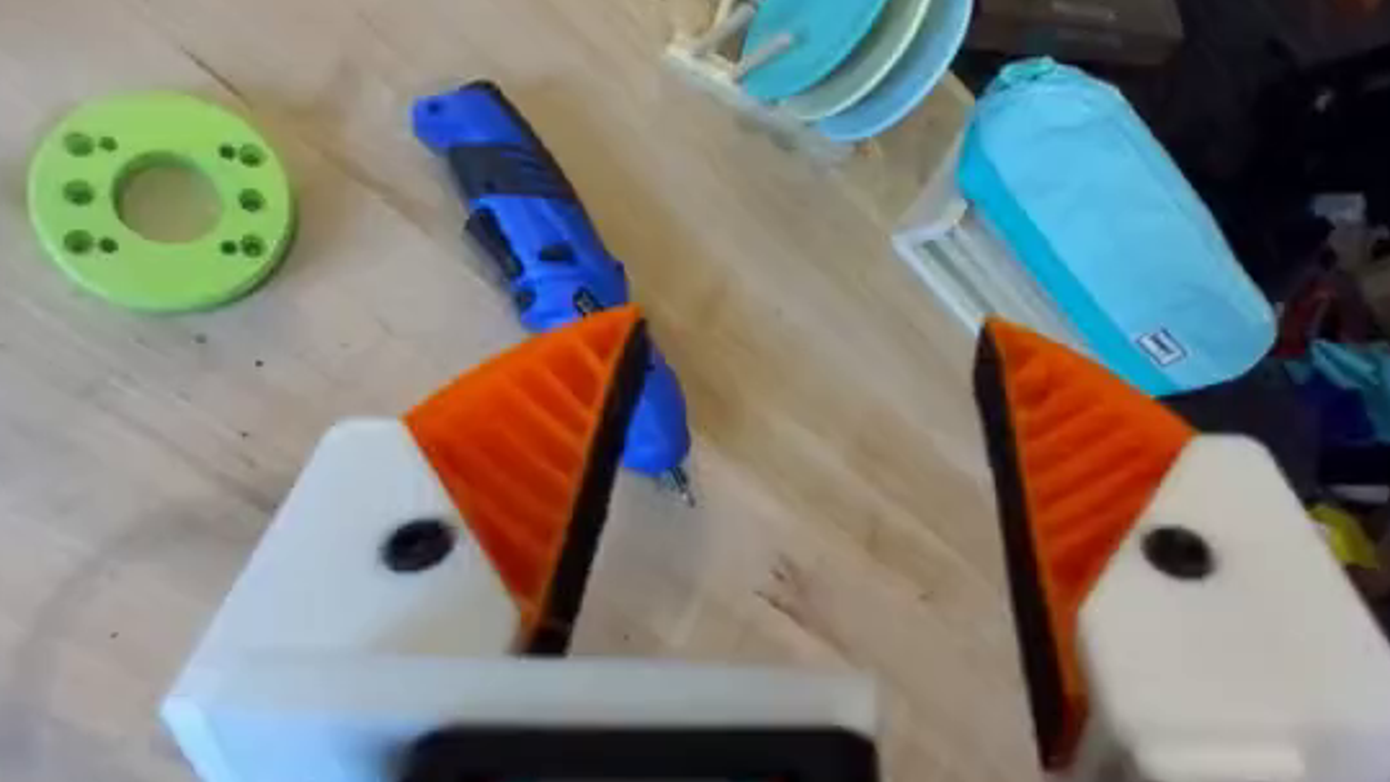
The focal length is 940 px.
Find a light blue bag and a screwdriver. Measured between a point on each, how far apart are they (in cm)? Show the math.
Light blue bag: at (1105, 233), depth ≈ 53.4 cm
Screwdriver: at (542, 256), depth ≈ 43.3 cm
Offset in the image plane ≈ 29.3 cm
Depth offset = 53.4 - 43.3 = 10.1 cm
Straight-line distance = sqrt(offset in the image plane^2 + depth offset^2) = sqrt(29.3^2 + 10.1^2) = 31.0 cm
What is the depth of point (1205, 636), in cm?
10.8
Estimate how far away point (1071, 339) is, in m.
0.59
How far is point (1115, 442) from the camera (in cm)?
14.2
